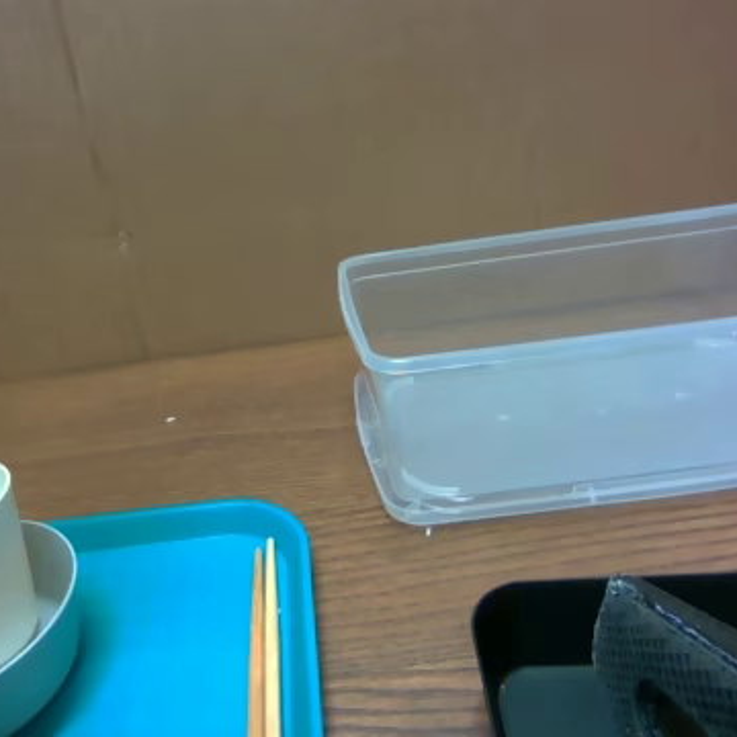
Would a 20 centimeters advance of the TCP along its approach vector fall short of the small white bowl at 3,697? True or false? false
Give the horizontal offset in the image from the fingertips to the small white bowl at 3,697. left: 11.2 centimeters
